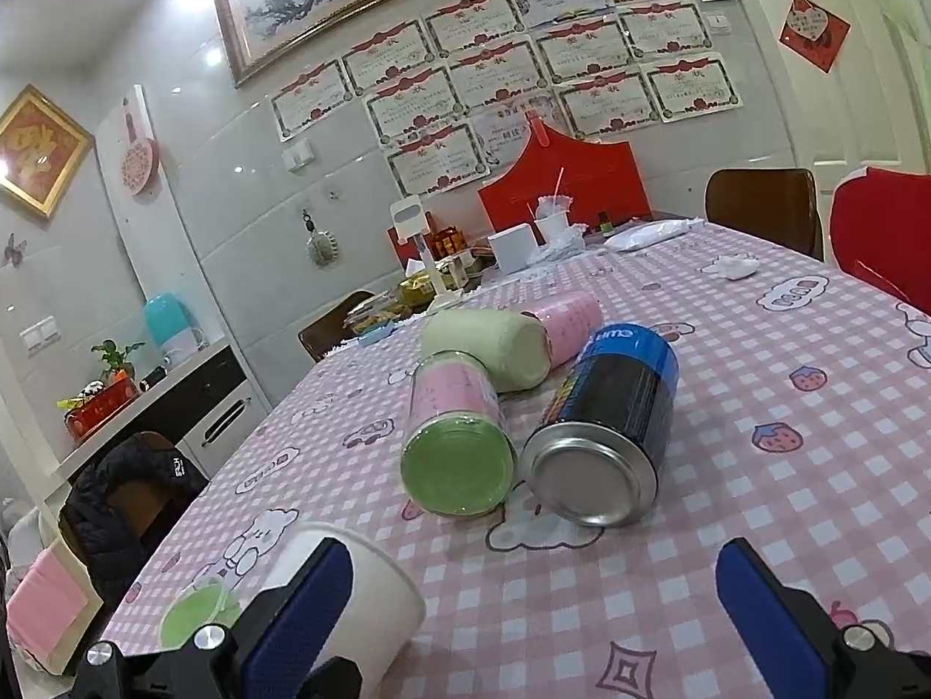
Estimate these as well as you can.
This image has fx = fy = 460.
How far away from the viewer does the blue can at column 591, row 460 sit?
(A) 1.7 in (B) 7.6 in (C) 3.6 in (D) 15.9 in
B
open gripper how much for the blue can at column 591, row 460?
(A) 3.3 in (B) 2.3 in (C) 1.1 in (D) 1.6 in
B
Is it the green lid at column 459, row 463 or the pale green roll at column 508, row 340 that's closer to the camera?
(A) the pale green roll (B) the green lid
B
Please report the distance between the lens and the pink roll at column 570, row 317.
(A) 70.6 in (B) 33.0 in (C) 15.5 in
C
